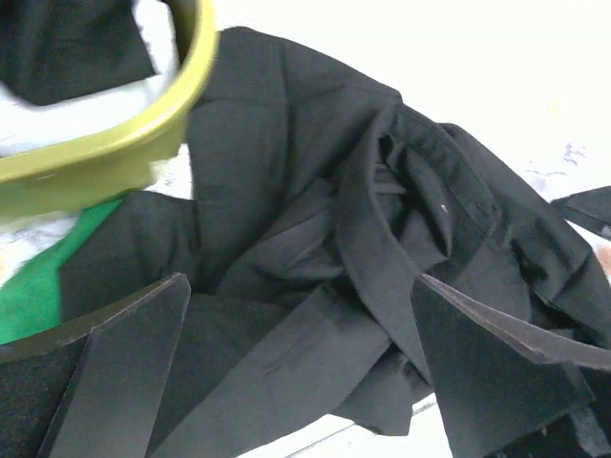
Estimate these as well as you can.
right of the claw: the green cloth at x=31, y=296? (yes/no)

no

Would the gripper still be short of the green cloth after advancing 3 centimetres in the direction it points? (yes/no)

yes

